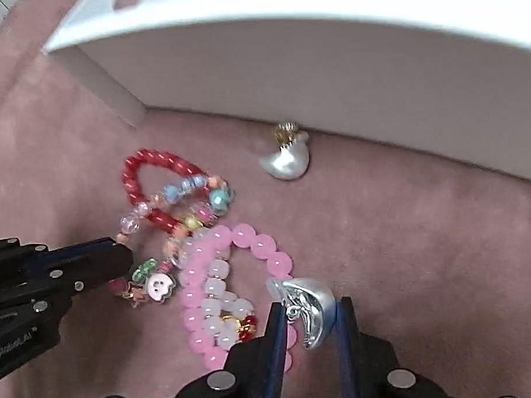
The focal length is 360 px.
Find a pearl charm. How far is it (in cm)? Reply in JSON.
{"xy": [284, 161], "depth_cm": 18.1}
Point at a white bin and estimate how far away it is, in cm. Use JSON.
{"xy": [370, 78], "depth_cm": 12.0}
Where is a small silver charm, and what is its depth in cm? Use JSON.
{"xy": [309, 308], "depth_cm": 11.9}
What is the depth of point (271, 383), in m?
0.078
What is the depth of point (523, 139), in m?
0.117
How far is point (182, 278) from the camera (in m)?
0.182
